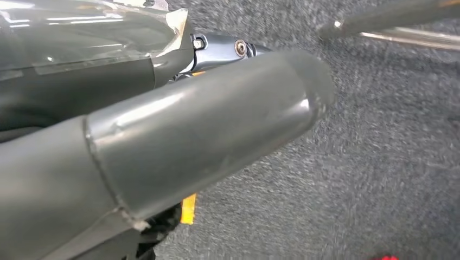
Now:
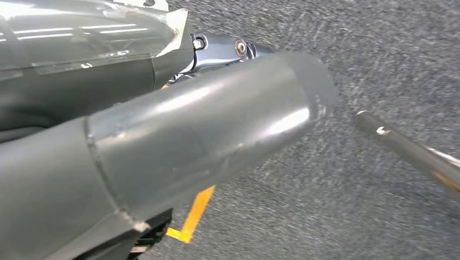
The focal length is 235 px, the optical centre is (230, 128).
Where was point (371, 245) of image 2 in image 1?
[379, 175]
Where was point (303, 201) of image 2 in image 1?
[295, 145]
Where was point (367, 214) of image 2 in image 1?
[364, 141]
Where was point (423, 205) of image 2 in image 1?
[418, 114]
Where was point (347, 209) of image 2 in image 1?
[342, 141]
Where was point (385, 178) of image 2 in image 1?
[370, 95]
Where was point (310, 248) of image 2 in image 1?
[317, 197]
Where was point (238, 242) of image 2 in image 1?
[243, 209]
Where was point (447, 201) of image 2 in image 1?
[442, 103]
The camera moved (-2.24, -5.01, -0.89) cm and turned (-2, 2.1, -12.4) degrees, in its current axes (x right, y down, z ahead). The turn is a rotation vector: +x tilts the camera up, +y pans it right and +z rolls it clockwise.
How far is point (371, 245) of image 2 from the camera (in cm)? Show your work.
Match in image 1: (379, 175)
Lens distortion: small
Without the rotation = (379, 175) rotated by (2, -2.1, 12.4) degrees = (354, 195)
Parallax in y = 195 - 245 = -50 px
Pixels from centre = 195 - 128 = 67 px
Depth = (focal length * move down - pixels from centre * move ahead) / parallax = (235 * (-5.01) - 67 * (-0.89)) / (-50) = (-1177.35 - (-59.63)) / (-50) = -1117.72 / (-50) = 22.4 cm
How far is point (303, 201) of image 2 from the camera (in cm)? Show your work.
Match in image 1: (295, 145)
Lens distortion: small
Without the rotation = (295, 145) rotated by (2, -2.1, 12.4) degrees = (282, 149)
Parallax in y = 149 - 201 = -52 px
Pixels from centre = 149 - 128 = 21 px
Depth = (focal length * move down - pixels from centre * move ahead) / parallax = (235 * (-5.01) - 21 * (-0.89)) / (-52) = (-1177.35 - (-18.69)) / (-52) = -1158.66 / (-52) = 22.3 cm
